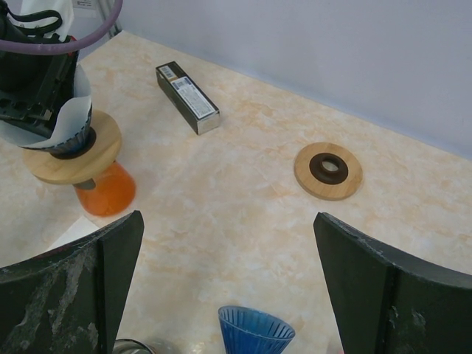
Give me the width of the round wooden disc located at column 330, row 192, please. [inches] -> The width of the round wooden disc located at column 330, row 192 is 4.7 inches.
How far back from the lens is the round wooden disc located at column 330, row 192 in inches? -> The depth of the round wooden disc located at column 330, row 192 is 19.3 inches.
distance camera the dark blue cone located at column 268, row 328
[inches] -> The distance from the camera to the dark blue cone located at column 268, row 328 comes out to 14.6 inches.
